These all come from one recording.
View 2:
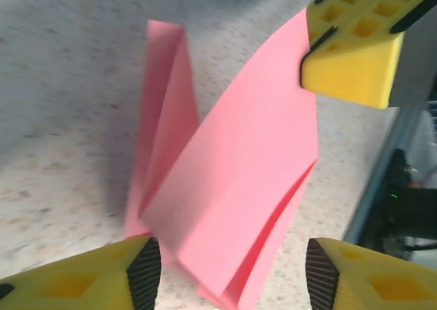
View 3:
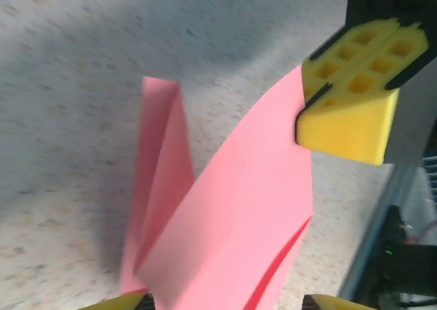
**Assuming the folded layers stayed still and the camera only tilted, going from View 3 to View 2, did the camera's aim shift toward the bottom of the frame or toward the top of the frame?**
toward the bottom of the frame

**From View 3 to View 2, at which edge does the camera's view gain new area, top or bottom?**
bottom

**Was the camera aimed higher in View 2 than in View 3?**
no

